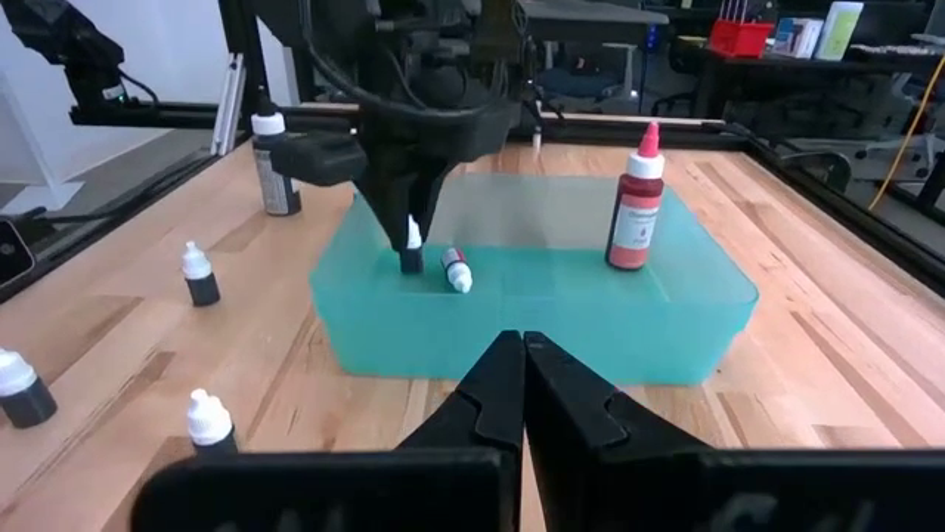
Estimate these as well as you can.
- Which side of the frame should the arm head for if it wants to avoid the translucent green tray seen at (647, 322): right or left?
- left
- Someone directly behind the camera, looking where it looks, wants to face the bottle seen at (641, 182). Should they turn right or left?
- right
